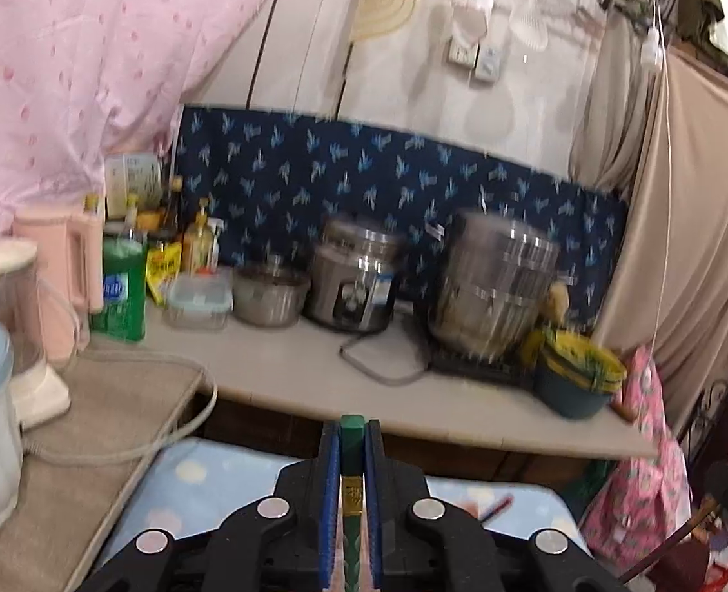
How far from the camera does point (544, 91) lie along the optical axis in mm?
1128

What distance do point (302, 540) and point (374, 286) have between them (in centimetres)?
86.4

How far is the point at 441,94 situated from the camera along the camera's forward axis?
113.6 cm

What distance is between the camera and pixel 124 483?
0.36m

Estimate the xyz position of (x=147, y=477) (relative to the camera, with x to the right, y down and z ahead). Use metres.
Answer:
(-0.301, 0.247, 0.449)

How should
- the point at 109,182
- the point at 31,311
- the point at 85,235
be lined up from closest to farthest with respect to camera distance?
1. the point at 31,311
2. the point at 85,235
3. the point at 109,182

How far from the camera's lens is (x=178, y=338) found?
0.76 metres

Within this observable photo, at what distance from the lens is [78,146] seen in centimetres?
62.9

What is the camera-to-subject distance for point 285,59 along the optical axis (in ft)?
3.57

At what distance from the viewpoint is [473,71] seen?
3.590 ft

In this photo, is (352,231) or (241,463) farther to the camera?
(352,231)

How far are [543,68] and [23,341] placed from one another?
5.109ft

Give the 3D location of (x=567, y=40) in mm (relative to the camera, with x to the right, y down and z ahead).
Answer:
(726, -925, 1063)

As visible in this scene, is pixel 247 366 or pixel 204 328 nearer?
pixel 247 366

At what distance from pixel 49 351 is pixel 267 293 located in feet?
1.59

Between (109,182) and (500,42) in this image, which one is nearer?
(109,182)

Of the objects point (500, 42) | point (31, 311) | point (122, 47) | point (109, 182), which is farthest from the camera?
point (500, 42)

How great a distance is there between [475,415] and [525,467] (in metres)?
0.27

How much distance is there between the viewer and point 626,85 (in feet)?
3.14

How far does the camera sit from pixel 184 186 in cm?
112.5

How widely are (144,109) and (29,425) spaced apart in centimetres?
81.5

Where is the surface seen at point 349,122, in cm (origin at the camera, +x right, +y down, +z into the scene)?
(-3.9, -49.5, 105.7)

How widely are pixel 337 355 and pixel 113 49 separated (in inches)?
34.99
